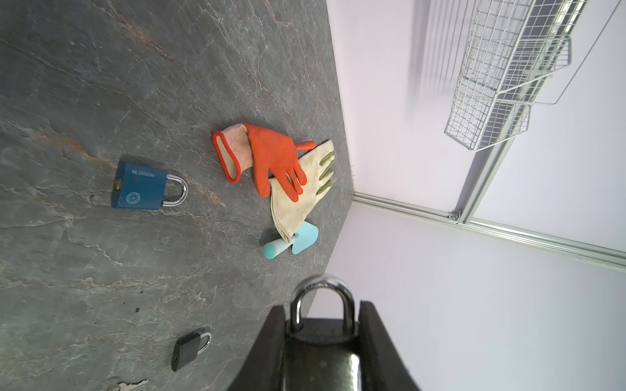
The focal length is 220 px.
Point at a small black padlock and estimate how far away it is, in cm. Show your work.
Location: (188, 350)
Endpoints: (182, 336), (196, 358)
Apparent size = √((196 − 182)² + (358 − 336)²) = 26 px
Actual size ≈ 3.5 cm
Depth = focal length × actual size ÷ apparent size = 220 × 3.5 ÷ 26 = 29.6 cm
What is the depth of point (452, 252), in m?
0.74
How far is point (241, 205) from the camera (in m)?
0.33
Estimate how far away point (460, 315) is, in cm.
63.4
